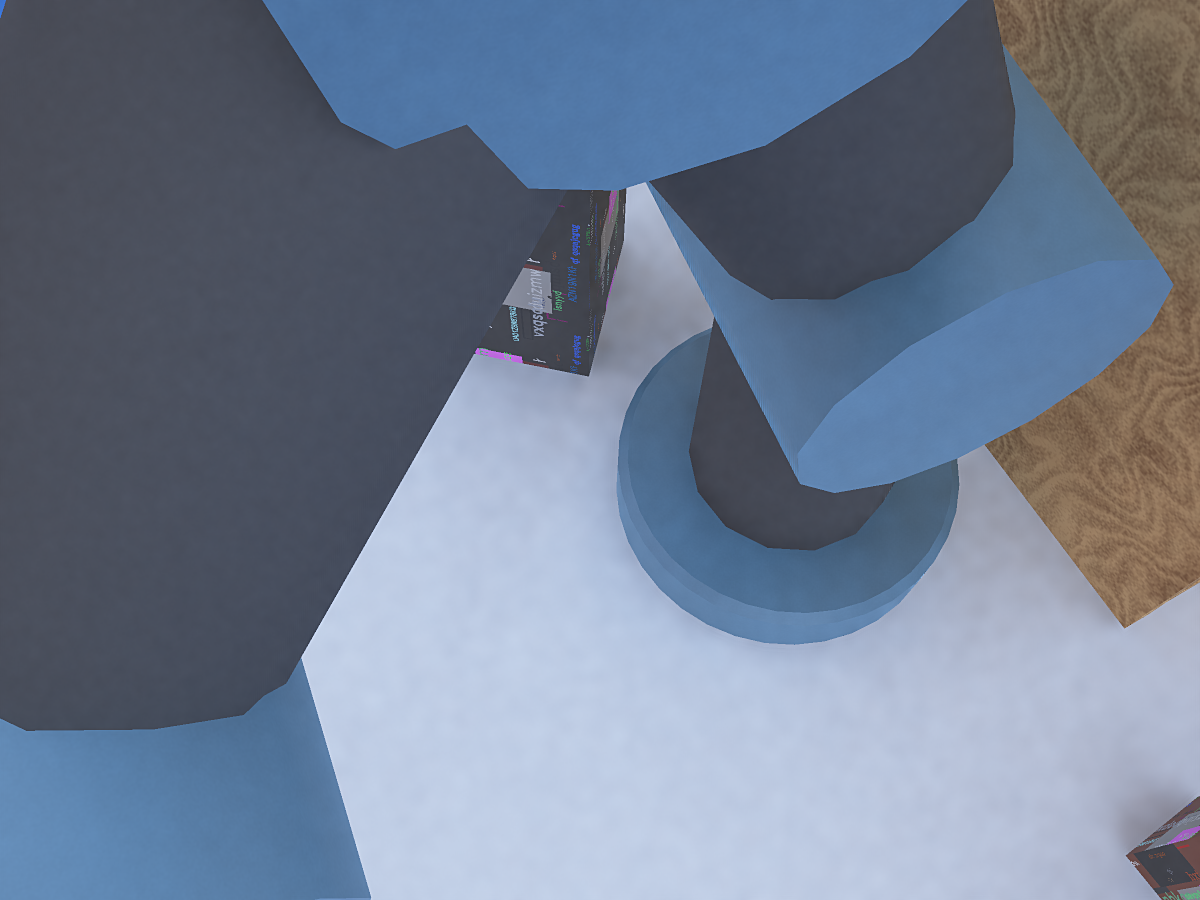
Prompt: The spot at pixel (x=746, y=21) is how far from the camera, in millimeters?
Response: The camera is 152 mm from the spot at pixel (x=746, y=21).

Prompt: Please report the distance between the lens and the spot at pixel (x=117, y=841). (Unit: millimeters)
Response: It's roughly 182 mm from the lens.

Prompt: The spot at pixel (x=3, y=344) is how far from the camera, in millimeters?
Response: Roughly 160 mm from the viewpoint.

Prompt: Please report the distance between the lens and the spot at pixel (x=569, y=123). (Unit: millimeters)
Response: About 156 mm from the camera.

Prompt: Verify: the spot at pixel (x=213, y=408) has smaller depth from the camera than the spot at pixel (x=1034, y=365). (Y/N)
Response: Y

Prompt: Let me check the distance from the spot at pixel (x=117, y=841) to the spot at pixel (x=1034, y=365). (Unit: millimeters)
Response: Around 250 mm, point to point.

